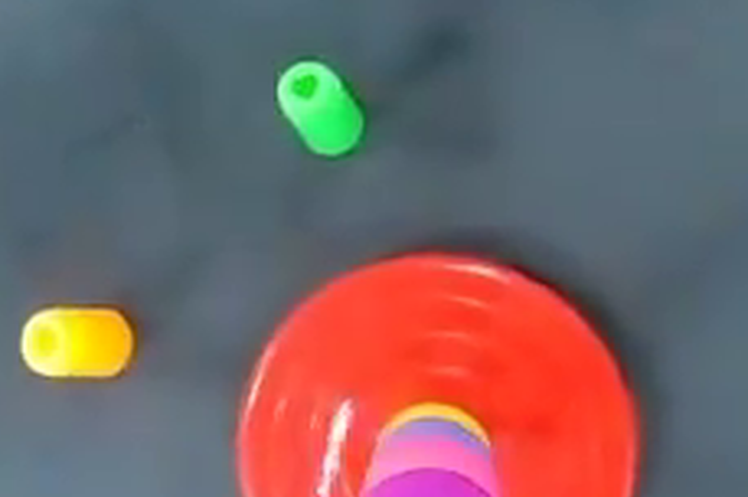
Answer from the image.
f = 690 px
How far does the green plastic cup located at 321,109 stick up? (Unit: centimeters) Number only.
5.0

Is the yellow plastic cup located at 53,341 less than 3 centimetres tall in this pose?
no

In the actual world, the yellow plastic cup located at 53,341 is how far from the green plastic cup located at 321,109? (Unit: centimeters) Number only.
15.0

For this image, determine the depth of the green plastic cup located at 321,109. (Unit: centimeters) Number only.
25.9

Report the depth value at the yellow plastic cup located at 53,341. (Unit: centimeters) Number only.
26.0

